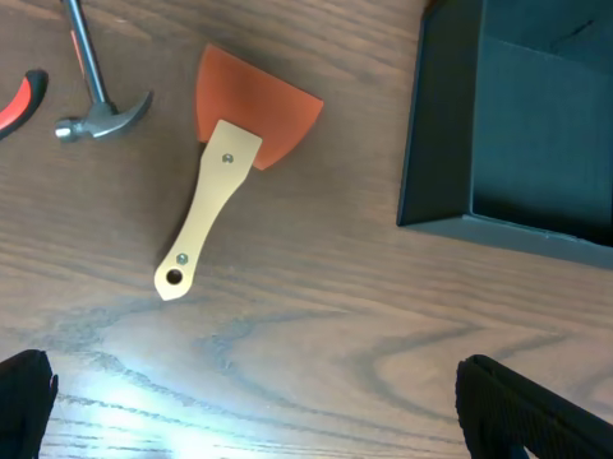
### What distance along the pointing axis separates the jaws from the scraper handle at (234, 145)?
0.213 meters

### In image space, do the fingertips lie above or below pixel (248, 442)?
above

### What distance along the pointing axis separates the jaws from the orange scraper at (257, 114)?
0.237 meters

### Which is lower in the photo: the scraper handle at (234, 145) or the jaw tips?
the jaw tips

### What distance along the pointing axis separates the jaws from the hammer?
0.210 meters

